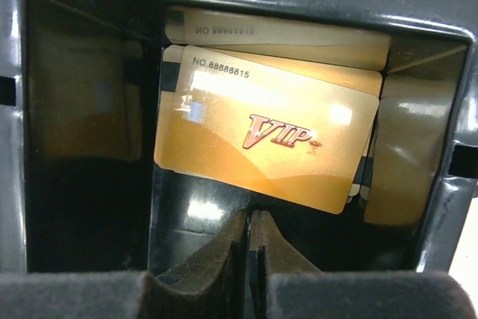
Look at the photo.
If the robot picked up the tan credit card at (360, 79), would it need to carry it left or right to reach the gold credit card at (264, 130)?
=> left
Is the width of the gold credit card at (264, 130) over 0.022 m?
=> yes
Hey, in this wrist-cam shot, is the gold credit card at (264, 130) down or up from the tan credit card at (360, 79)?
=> down
